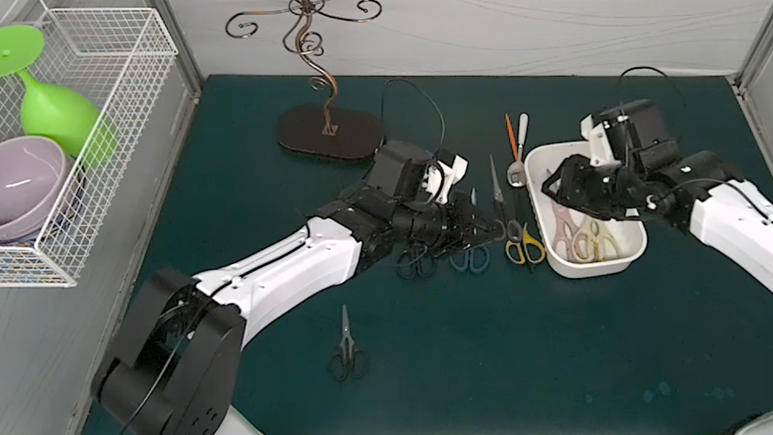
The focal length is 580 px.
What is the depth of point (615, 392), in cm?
83.7
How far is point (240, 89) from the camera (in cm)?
125.3
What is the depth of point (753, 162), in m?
1.120
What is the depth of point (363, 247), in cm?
63.3
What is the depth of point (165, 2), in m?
1.093
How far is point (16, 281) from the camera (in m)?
0.603
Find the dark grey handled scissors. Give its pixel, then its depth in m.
(351, 359), 0.865 m
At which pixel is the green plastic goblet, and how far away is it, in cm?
(7, 51), 59.5 cm
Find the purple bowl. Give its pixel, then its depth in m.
(5, 192), 0.631 m
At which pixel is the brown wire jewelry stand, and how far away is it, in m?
(296, 127), 1.134 m
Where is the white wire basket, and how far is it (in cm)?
(19, 162), 62.3 cm
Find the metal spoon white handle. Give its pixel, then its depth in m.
(516, 175), 1.084 m
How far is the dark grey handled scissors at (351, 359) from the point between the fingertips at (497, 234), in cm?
29.2
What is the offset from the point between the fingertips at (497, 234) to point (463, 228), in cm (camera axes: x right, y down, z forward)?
-5.1, -2.3, -9.1
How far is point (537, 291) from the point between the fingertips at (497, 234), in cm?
17.8
